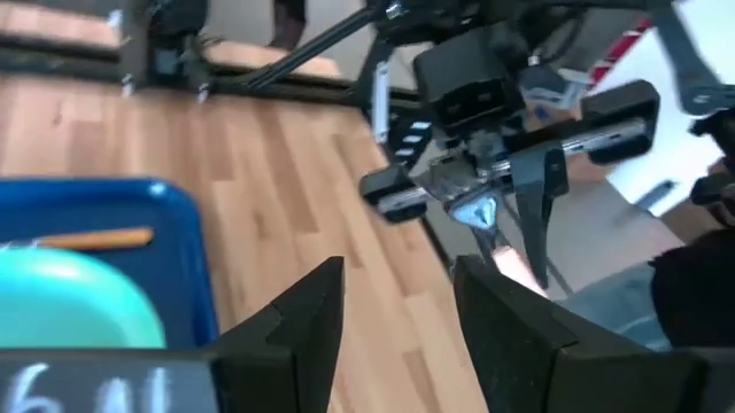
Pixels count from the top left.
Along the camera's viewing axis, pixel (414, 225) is 629 millimeters out.
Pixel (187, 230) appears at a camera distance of 454 millimeters.
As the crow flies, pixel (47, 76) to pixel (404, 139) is 675 millimeters.
